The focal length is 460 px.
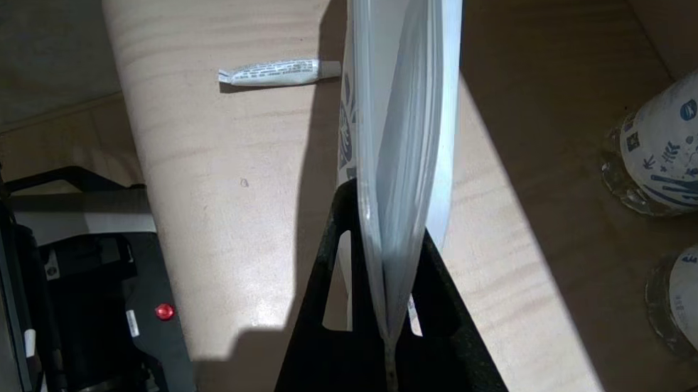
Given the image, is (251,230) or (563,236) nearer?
(251,230)

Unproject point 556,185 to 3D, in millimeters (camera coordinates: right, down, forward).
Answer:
(130, -6, 291)

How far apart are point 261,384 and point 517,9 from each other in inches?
11.71

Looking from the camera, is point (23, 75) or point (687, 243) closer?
point (687, 243)

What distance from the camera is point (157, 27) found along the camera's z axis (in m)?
0.286

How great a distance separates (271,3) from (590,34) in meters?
0.224

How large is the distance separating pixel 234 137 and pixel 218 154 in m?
0.014

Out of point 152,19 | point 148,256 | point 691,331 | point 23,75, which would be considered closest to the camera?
point 691,331

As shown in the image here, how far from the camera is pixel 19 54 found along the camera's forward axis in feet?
3.621

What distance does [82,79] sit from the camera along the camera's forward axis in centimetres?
109.6

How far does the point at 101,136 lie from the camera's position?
105.7 cm

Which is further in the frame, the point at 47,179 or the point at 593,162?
the point at 47,179

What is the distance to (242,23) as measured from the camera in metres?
0.294

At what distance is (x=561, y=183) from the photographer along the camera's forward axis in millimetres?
292

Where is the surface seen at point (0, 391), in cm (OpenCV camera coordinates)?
(-22.7, 12.8, 28.5)

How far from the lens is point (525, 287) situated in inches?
10.51

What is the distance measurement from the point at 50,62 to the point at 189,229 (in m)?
1.124

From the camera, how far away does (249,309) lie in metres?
0.241

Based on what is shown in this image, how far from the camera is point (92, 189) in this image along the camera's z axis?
77.7 cm

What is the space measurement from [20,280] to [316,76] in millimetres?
294

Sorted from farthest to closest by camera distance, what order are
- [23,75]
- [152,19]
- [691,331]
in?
[23,75], [152,19], [691,331]

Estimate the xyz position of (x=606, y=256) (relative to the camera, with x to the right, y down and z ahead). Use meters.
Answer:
(0.156, 0.037, 0.281)

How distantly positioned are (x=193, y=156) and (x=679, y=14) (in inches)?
13.03
